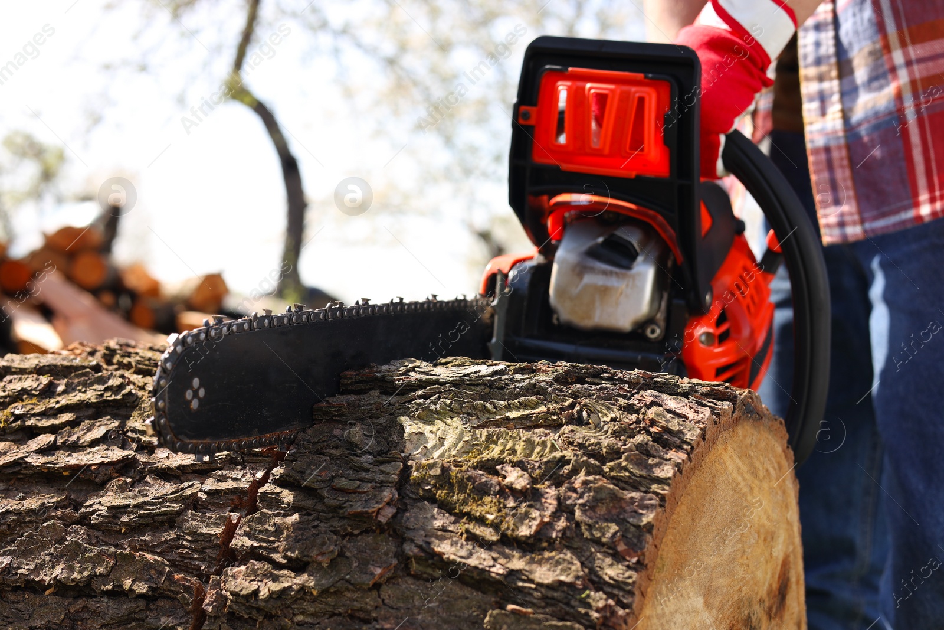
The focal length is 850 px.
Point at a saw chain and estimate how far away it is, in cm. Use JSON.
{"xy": [295, 366], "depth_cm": 61.6}
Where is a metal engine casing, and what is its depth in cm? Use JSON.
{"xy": [608, 276], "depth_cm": 69.4}
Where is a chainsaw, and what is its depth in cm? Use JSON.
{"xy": [574, 278], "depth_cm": 70.6}
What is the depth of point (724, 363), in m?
0.76
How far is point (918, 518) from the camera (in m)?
0.85
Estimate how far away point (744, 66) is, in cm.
71.0
